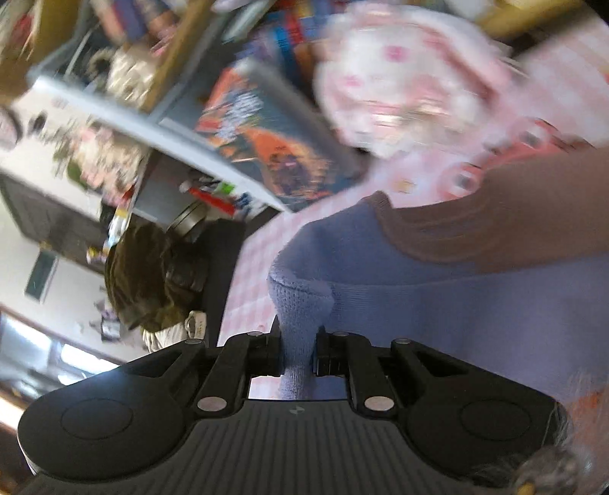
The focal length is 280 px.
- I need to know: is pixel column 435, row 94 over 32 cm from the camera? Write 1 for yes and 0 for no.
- 0
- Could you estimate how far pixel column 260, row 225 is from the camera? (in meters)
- About 0.650 m.
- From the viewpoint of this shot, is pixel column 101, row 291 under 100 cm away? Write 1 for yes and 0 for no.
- 0
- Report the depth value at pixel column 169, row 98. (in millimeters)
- Roughly 434 mm.
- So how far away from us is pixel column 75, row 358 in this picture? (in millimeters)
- It's 1807 mm away.
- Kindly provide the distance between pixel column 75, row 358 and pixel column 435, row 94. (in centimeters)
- 280.4 cm or so.
